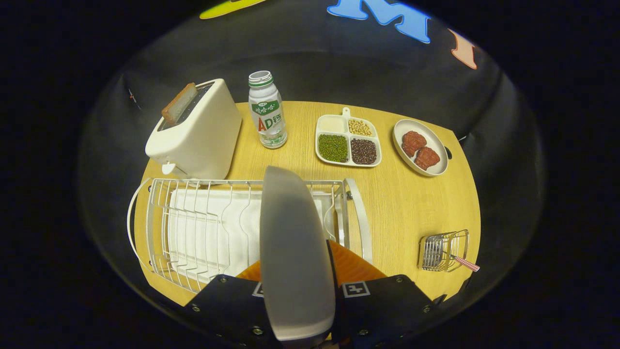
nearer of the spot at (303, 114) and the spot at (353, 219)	The spot at (353, 219)
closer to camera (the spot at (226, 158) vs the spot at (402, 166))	The spot at (226, 158)
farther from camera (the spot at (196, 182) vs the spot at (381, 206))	The spot at (381, 206)
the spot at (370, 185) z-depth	33.7 cm
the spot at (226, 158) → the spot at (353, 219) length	30.0 cm
